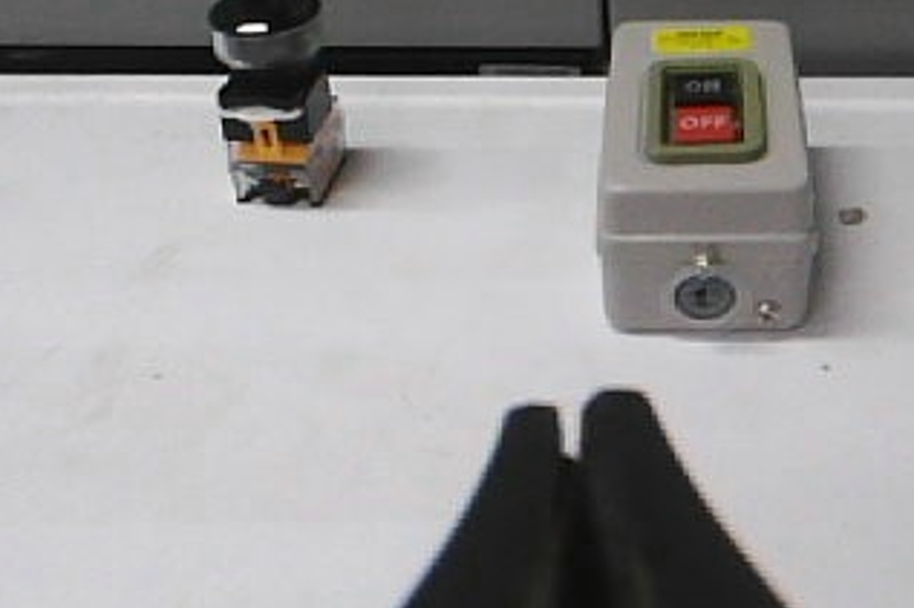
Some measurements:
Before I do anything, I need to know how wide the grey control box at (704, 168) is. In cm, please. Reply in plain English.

About 5.4 centimetres.

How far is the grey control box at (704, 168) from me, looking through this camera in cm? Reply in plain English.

The camera is 37.6 centimetres from the grey control box at (704, 168).

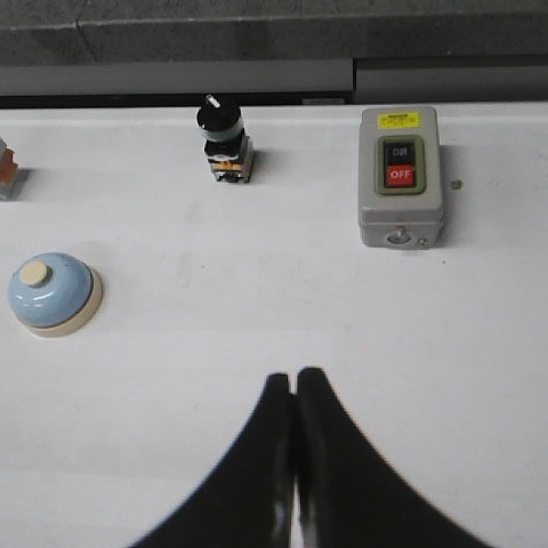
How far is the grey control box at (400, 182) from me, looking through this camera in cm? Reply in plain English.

The camera is 38.9 centimetres from the grey control box at (400, 182).

